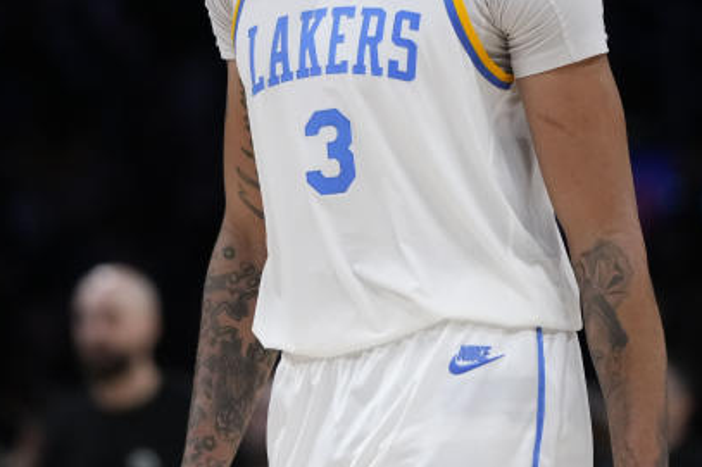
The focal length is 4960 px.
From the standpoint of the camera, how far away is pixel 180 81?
2935 cm

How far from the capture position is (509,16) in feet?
22.3

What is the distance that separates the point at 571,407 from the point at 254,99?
68 centimetres

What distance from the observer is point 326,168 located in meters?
6.96

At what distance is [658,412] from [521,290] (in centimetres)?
27

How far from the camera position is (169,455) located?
15.7m

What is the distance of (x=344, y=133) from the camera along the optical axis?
693cm

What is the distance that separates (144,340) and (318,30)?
914cm

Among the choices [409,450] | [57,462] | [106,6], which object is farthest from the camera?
[106,6]

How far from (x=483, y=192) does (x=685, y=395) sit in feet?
36.5

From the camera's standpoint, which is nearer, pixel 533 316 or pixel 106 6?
pixel 533 316

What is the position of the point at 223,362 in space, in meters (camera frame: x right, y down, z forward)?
(-0.19, 0.20, 7.57)

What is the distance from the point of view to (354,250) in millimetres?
6917

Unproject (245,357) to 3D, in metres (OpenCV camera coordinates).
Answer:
(-0.16, 0.19, 7.60)

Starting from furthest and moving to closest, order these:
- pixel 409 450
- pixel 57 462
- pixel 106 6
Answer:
1. pixel 106 6
2. pixel 57 462
3. pixel 409 450

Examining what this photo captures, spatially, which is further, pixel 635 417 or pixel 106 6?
pixel 106 6

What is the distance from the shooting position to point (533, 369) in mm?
6828

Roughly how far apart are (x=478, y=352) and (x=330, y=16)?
21.4 inches

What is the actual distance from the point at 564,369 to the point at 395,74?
48 centimetres

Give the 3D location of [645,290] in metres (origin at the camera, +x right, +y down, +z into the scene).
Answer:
(0.41, 0.08, 6.84)

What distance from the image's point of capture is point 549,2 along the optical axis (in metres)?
6.78

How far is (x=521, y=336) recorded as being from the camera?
6.86 m

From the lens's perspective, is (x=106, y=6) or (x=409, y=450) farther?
(x=106, y=6)
